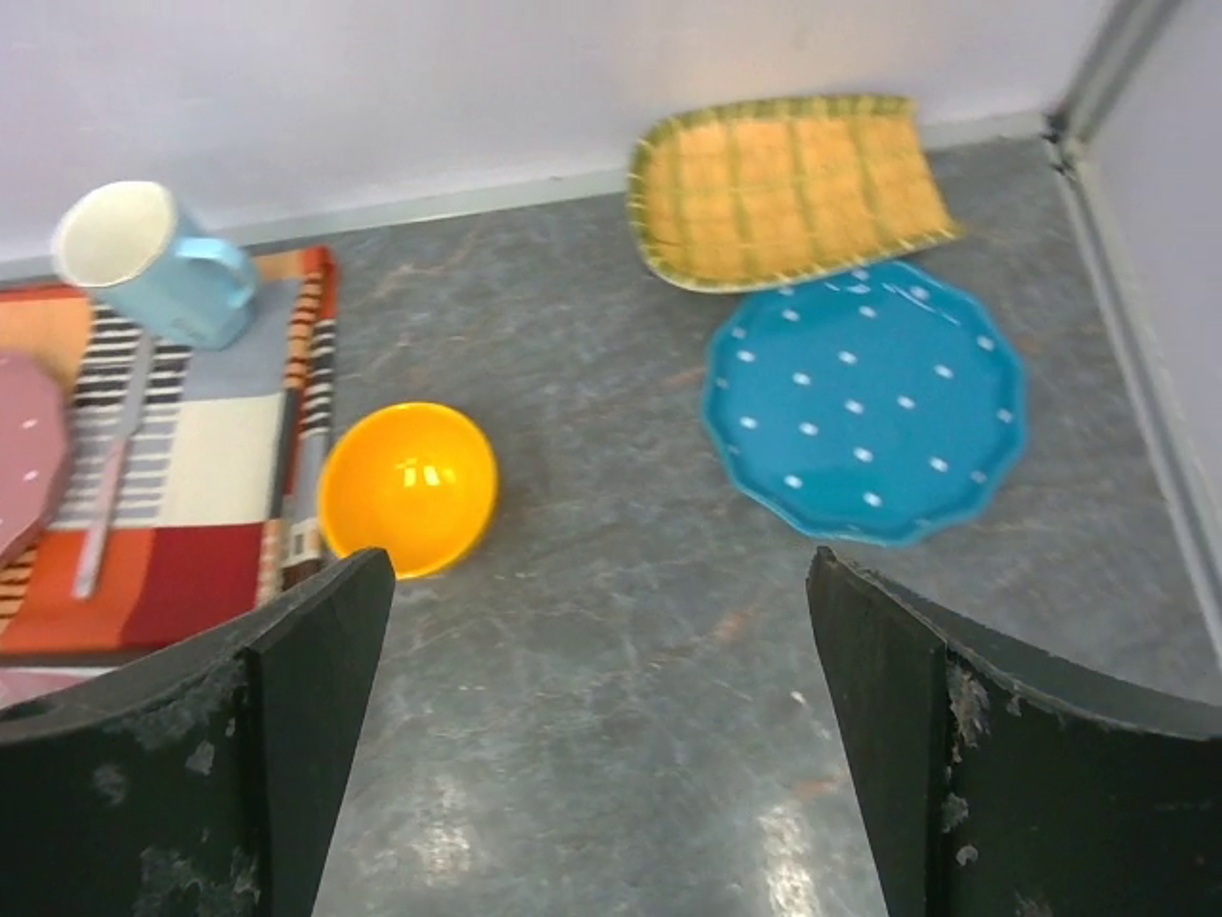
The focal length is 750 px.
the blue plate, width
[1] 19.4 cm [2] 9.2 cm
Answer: 1
